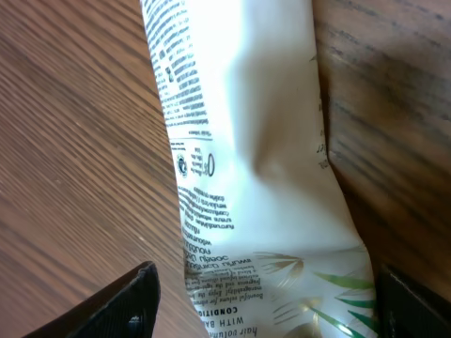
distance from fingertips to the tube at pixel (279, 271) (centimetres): 1.4
